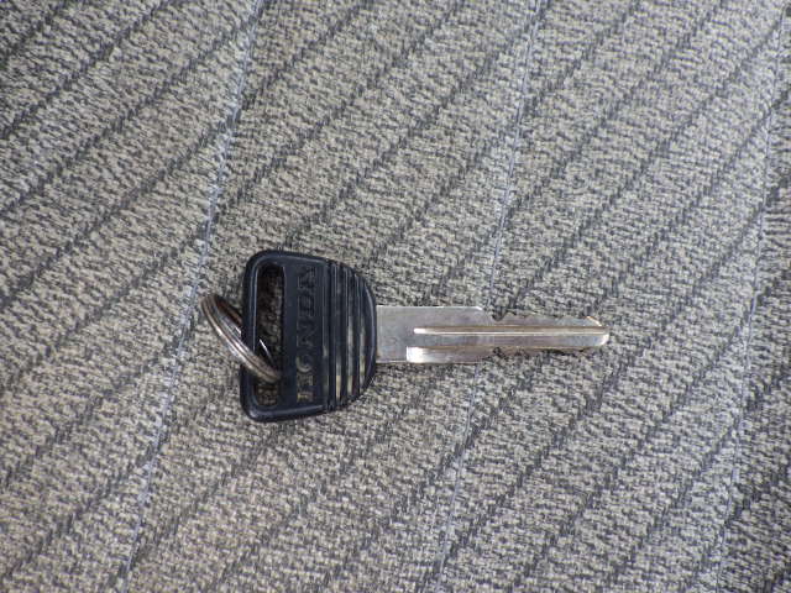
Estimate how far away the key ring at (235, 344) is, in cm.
11.5
